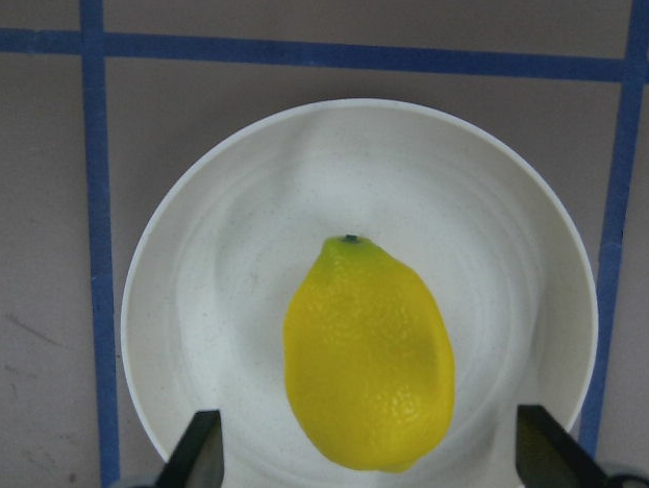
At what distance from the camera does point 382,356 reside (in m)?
0.161

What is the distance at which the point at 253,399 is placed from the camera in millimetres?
230

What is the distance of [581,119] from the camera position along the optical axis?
210mm

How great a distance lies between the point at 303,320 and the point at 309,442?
0.092 meters

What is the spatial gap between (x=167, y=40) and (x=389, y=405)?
0.172 metres

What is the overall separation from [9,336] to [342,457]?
169 mm

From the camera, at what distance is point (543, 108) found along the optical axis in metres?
0.210

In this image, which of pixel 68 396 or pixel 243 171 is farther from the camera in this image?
pixel 68 396

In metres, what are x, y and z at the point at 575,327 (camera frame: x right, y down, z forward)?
(0.107, 0.036, 0.205)

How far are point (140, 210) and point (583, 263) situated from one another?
0.626ft

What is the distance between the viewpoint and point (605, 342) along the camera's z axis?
8.96 inches

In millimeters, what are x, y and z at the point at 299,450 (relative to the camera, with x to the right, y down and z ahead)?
(-12, 100, 234)

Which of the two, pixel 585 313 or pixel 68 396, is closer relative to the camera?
pixel 585 313

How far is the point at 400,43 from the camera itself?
20.6cm

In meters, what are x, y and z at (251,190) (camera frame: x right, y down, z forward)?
(-0.031, -0.023, 0.209)

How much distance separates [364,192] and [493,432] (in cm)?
12.8

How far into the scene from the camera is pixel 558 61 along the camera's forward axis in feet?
0.676

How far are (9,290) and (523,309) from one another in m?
0.237

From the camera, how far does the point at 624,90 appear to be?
0.208m

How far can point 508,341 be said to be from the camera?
223 millimetres
